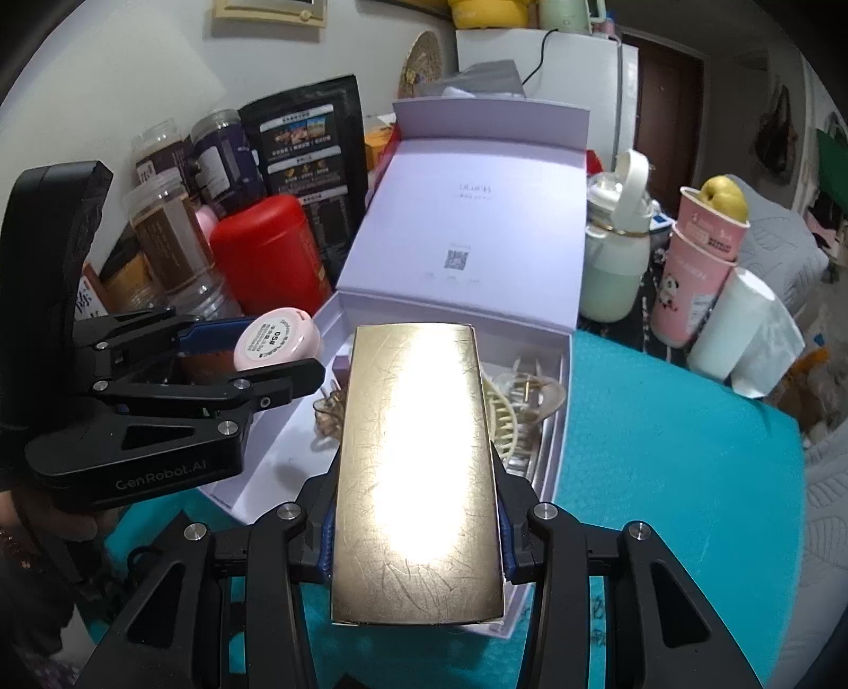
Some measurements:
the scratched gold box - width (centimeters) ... 4.3
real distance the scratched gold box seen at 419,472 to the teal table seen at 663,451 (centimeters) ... 24.9
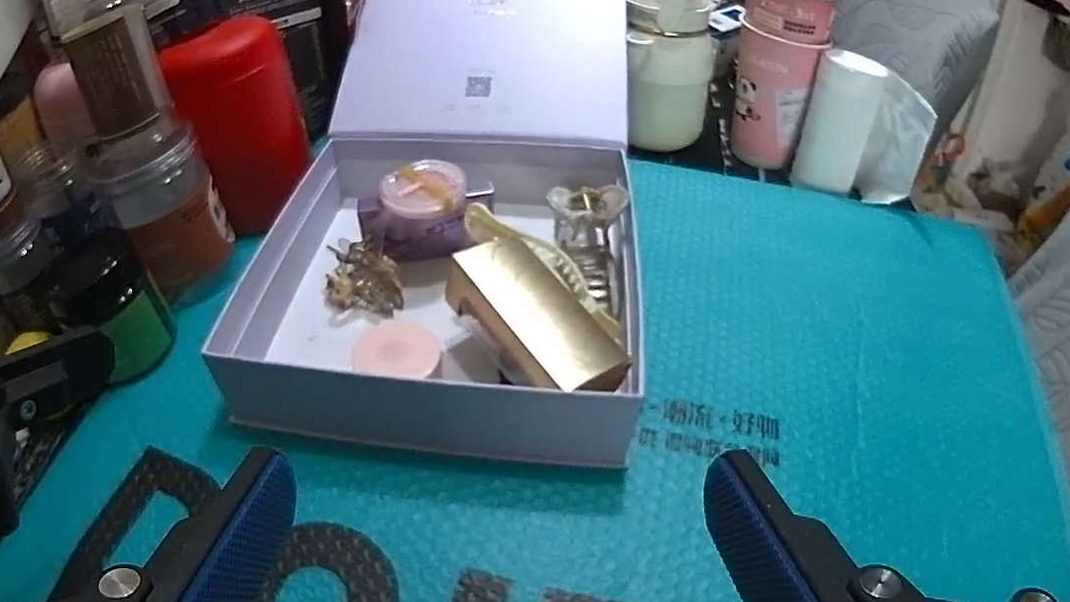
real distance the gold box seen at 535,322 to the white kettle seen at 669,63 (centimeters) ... 29.3
